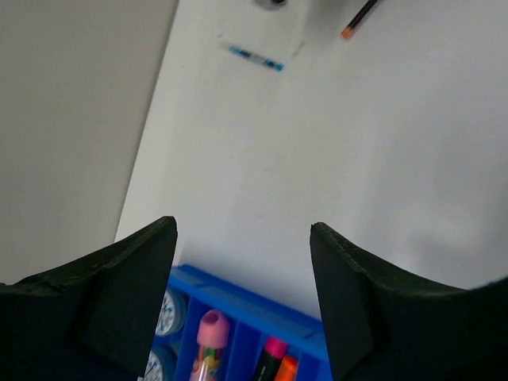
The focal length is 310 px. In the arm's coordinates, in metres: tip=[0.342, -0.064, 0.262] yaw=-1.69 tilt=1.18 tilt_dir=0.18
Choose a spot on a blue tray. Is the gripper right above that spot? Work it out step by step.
Blue tray: at (258, 317)
Going straight down, the gripper lands at: (378, 243)
Gap right in the picture ≈ -0.106 m
Gap up in the picture ≈ -0.077 m
Picture right, in the arm's axes = (cos(yaw), sin(yaw)) = (cos(-1.69), sin(-1.69)) = (-0.119, -0.993)
Picture up, in the arm's axes = (-sin(yaw), cos(yaw)) = (0.993, -0.119)
Move = gap right × picture right + gap up × picture up = -0.106 × (-0.119, -0.993) + (-0.077) × (0.993, -0.119) = (-0.064, 0.114) m
Target = tip + move = (0.342, -0.064) + (-0.064, 0.114) = (0.278, 0.050) m
Length of the move = √((-0.064)² + 0.114²) = 0.131 m
Lined up (within 0.02 m)? 0.131 ≥ 0.02, so no
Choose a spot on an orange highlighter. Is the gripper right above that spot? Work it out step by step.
Orange highlighter: at (288, 368)
Going straight down, the gripper lands at: (378, 243)
Gap right in the picture ≈ -0.106 m
Gap up in the picture ≈ -0.143 m
Picture right, in the arm's axes = (cos(yaw), sin(yaw)) = (cos(-1.69), sin(-1.69)) = (-0.119, -0.993)
Picture up, in the arm's axes = (-sin(yaw), cos(yaw)) = (0.993, -0.119)
Move = gap right × picture right + gap up × picture up = -0.106 × (-0.119, -0.993) + (-0.143) × (0.993, -0.119) = (-0.129, 0.122) m
Target = tip + move = (0.342, -0.064) + (-0.129, 0.122) = (0.213, 0.058) m
Length of the move = √((-0.129)² + 0.122²) = 0.178 m
Lined up (within 0.02 m)? 0.178 ≥ 0.02, so no
